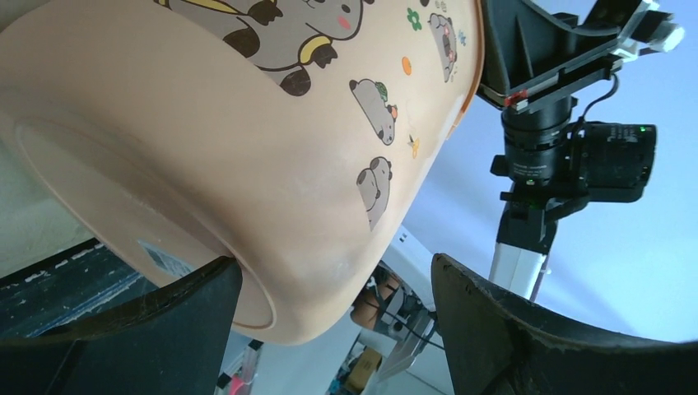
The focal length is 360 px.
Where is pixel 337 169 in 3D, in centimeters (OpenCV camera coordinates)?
(-0.6, -1.2, 13.5)

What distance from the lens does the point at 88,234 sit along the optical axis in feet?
0.98

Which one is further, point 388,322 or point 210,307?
point 388,322

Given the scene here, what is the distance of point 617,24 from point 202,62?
34.3 centimetres

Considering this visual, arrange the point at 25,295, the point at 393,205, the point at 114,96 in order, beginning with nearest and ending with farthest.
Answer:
the point at 114,96, the point at 393,205, the point at 25,295

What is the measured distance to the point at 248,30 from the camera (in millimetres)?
117

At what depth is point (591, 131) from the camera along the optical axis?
1.028 feet

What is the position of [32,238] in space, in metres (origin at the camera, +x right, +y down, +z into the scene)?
(-0.234, 0.027, 0.255)

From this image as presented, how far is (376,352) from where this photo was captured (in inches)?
127.60

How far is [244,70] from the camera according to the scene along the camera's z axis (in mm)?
114

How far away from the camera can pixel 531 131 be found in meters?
0.31

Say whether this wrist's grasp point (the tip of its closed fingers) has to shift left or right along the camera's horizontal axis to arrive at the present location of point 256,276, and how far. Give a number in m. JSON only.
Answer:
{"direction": "left", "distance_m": 0.029}

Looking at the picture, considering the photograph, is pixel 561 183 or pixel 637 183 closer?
pixel 637 183

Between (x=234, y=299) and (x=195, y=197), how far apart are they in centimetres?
4.6

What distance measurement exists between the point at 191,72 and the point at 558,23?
26.8cm

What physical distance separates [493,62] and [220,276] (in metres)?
0.24

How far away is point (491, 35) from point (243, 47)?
0.665 feet

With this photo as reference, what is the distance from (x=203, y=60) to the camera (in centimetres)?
10.8

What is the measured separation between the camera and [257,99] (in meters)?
0.12

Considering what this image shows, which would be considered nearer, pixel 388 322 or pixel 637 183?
pixel 637 183

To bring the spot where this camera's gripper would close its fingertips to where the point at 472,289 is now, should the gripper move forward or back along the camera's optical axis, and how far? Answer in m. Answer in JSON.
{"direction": "back", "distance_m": 0.050}

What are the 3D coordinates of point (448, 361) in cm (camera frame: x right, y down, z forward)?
(3.2, 5.5, 12.1)

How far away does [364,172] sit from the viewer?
146 millimetres

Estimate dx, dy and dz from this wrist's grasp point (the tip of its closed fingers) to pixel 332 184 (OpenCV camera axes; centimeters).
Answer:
(-0.1, -3.0, -1.3)

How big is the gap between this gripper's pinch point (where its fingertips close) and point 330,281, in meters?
0.01

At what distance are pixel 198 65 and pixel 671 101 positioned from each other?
76.4 centimetres

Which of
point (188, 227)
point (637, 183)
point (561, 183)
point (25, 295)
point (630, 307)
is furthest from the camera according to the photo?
point (630, 307)
